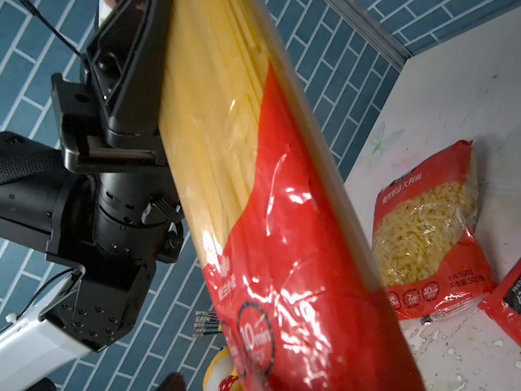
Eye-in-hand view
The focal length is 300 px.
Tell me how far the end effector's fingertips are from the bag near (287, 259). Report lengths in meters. Approx. 0.045 m
